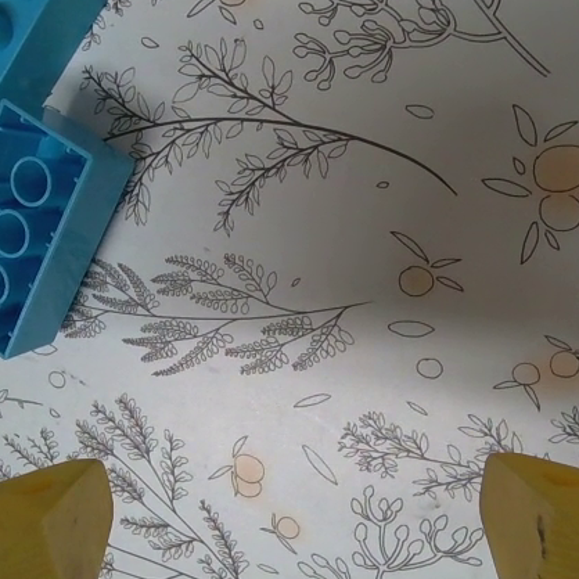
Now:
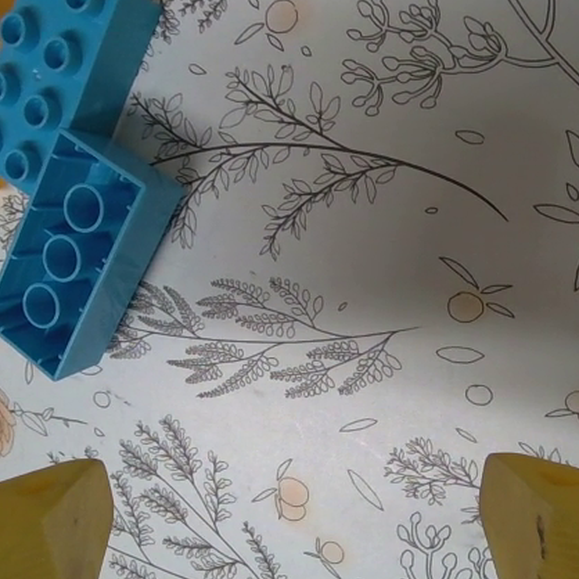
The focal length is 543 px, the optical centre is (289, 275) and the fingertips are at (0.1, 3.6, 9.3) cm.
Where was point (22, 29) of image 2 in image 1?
out of view
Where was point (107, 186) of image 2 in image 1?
[56, 159]
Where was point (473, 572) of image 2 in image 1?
[424, 543]
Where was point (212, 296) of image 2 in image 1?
[167, 273]
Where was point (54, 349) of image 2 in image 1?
[5, 328]
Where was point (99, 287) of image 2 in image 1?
[47, 262]
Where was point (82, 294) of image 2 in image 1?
[31, 270]
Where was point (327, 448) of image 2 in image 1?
[282, 423]
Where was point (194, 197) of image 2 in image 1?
[148, 173]
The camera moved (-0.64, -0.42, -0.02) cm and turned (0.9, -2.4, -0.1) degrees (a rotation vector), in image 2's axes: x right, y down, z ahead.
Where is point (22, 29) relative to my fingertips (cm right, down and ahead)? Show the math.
Match in image 1: out of view, so can't triangulate
Depth by eye ≈ 14.2 cm
Right of the camera = (x - centre x) · depth / focal length = (22 - 289) · 14.2 / 543 = -7.0 cm
Down from the camera = (y - centre y) · depth / focal length = (29 - 275) · 14.2 / 543 = -6.4 cm
From the fingertips = (right, down, depth) - fingertips = (-7.0, -6.4, 14.2) - (0.1, 3.6, 9.3) = (-7.1, -10.0, 4.9) cm
Between the fingers? no
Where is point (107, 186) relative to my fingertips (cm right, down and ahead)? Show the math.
Match in image 1: (56, 159)
Lens distortion: small
With the camera's turn undone = (56, 159) rotated by (-0.9, 2.4, 0.1) degrees = (83, 169)
Shift in x = 83 - 107 = -24 px
Pixels from centre = 83 - 289 = -206 px
Depth = (focal length · move right - pixels from centre · move ahead) / shift = (543 · (-0.64) - (-206) · (-0.02)) / (-24) = (-347.52 - 4.12) / (-24) = -351.64 / (-24) = 14.7 cm
Right of the camera = (x - centre x) · depth / focal length = (107 - 289) · 14.7 / 543 = -4.9 cm
Down from the camera = (y - centre y) · depth / focal length = (186 - 275) · 14.7 / 543 = -2.4 cm
From the fingertips = (right, down, depth) - fingertips = (-4.9, -2.4, 14.7) - (0.1, 3.6, 9.3) = (-5.0, -6.0, 5.4) cm
Between the fingers? no
